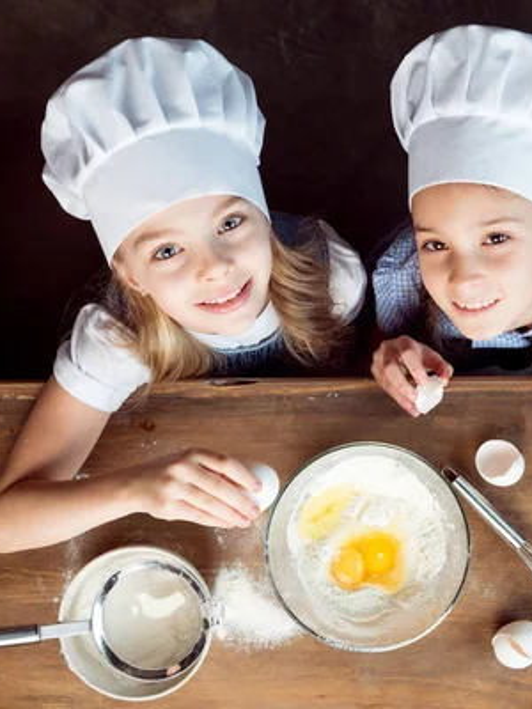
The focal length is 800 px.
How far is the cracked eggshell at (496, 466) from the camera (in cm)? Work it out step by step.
Edge pixels: (474, 463), (525, 463)
Physical size ≈ 6.7 cm
Size in pixels = 525 − 474 = 51 px
Distance = focal length × physical size / size in pixels = 800 × 6.7 / 51 = 105.1 cm
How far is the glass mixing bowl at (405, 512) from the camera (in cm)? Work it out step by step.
Edge pixels: (367, 441), (367, 653)
Physical size ≈ 26.3 cm
Size in pixels = 653 − 441 = 212 px
Distance = focal length × physical size / size in pixels = 800 × 26.3 / 212 = 99.2 cm
